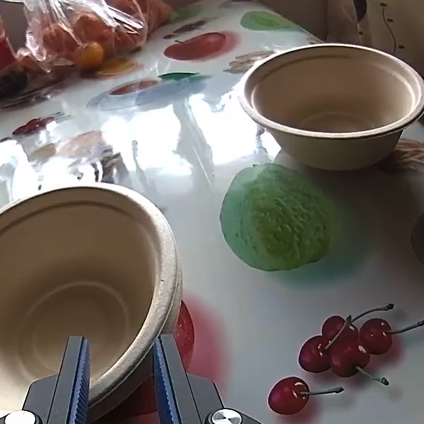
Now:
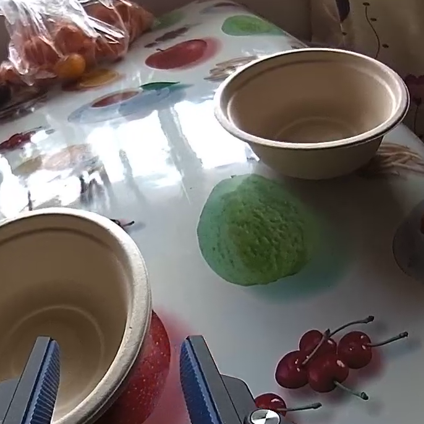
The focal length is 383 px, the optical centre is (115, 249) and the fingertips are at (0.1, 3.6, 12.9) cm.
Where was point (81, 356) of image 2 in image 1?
[105, 331]
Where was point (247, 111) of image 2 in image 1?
[270, 101]
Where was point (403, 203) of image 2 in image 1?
[420, 197]
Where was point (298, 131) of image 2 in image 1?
[320, 123]
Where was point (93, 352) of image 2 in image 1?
[117, 326]
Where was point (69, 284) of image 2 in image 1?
[93, 259]
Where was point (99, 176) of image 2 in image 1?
[119, 161]
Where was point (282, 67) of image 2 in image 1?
[304, 61]
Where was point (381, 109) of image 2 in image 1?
[400, 105]
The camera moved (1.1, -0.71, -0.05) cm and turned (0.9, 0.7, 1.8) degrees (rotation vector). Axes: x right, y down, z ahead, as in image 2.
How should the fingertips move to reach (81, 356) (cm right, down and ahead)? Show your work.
In image 1: (105, 331)
Lens distortion: small
Without the rotation = (105, 331) rotated by (-0.9, -0.7, -1.8) degrees = (103, 338)
Shift in x = 103 − 81 = 22 px
Pixels from centre = 103 − 115 = -12 px
Depth = (focal length × move right − pixels from centre × move ahead) ÷ shift = (383 × 1.1 − (-12) × (-0.05)) ÷ 22 = (421.3 − 0.6) ÷ 22 = 420.7 ÷ 22 = 19.1 cm
Right of the camera ≈ -1.7 cm
Down from the camera ≈ 5.6 cm
From the fingertips = (right, down, depth) − fingertips = (-1.7, 5.6, 19.1) − (0.1, 3.6, 12.9) = (-1.8, 2.0, 6.2) cm
Between the fingers? no
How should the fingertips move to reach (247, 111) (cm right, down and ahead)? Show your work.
In image 1: (270, 101)
Lens distortion: too large to triangulate
Estimated depth ≈ 24.6 cm
Right of the camera ≈ 9.3 cm
Down from the camera ≈ -9.7 cm
From the fingertips = (right, down, depth) − fingertips = (9.3, -9.7, 24.6) − (0.1, 3.6, 12.9) = (9.2, -13.3, 11.7) cm
Between the fingers? no
